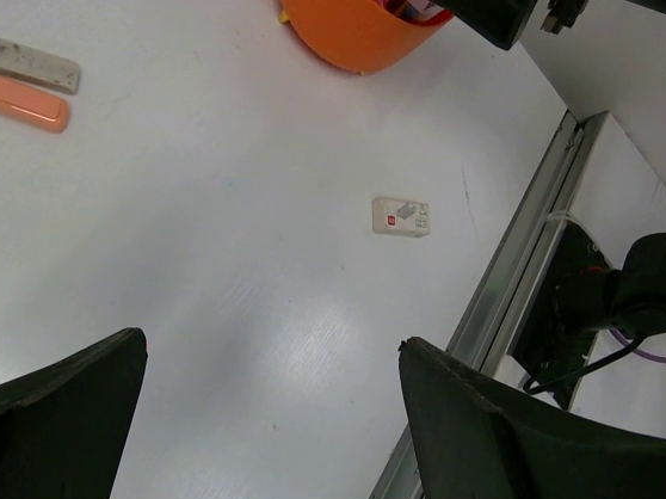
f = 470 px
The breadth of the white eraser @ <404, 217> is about 3.2cm.
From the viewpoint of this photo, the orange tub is 37.6cm away.
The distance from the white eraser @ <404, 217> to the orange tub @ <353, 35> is 15.8cm.
